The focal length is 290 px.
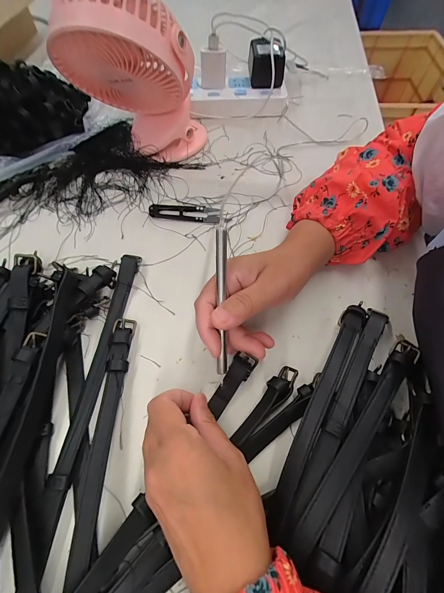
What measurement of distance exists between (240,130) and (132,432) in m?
0.434

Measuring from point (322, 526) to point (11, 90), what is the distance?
56.3cm

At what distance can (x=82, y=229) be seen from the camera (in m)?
0.354

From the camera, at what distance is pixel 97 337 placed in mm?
290

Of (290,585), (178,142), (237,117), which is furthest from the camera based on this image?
(237,117)

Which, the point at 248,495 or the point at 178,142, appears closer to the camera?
the point at 248,495

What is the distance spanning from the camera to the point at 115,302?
30.3cm

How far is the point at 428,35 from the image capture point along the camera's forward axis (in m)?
1.130

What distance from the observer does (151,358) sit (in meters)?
0.287

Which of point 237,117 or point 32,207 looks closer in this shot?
point 32,207

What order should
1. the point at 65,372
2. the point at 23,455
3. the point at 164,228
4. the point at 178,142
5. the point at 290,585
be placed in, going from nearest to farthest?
the point at 290,585
the point at 23,455
the point at 65,372
the point at 164,228
the point at 178,142

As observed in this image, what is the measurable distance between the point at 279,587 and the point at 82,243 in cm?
35.2

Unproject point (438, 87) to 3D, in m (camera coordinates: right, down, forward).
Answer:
(0.884, -0.852, 1.174)

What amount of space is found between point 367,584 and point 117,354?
24.9 centimetres

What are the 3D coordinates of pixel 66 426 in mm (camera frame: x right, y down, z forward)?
(-139, 116, 257)

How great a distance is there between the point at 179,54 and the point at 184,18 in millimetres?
596

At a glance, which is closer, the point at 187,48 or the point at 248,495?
the point at 248,495

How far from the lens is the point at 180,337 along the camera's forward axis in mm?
296

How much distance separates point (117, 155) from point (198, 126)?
0.128 metres

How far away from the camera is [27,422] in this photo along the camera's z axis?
9.38 inches

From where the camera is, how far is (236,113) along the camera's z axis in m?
0.438

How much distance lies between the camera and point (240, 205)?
37.2 cm

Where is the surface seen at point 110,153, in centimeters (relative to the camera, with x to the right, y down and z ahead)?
(-15.5, -19.8, 39.7)
